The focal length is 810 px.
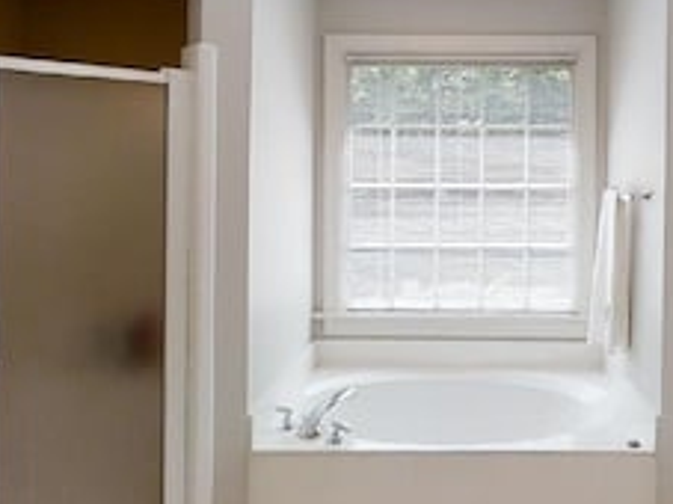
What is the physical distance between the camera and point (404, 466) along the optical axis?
9.68ft

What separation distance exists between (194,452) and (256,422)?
347mm

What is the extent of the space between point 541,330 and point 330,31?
181cm

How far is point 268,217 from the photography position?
10.6ft

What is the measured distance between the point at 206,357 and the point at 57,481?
0.55 metres

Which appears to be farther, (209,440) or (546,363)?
(546,363)

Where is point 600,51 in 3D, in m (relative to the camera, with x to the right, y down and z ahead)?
(1.31, -0.99, 3.80)

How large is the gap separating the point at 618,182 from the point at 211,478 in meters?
2.09

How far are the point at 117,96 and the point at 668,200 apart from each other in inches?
72.6

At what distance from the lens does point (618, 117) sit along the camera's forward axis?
3.56m

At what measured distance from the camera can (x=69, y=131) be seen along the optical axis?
2614mm

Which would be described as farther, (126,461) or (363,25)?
(363,25)

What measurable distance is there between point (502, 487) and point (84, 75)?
1.95 m

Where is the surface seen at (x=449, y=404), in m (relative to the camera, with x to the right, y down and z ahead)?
(0.54, 0.69, 3.77)

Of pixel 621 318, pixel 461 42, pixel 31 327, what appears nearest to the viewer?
pixel 31 327

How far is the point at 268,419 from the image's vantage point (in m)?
3.25

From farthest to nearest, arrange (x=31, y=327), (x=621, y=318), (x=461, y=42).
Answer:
(x=461, y=42), (x=621, y=318), (x=31, y=327)

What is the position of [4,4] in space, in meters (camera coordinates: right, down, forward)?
(-1.41, -1.09, 3.72)

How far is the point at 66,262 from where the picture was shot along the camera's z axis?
2.65 metres

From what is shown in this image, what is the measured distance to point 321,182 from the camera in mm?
4087

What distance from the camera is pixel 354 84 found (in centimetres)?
406

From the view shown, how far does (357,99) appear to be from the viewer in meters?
4.07

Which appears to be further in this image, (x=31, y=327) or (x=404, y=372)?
(x=404, y=372)
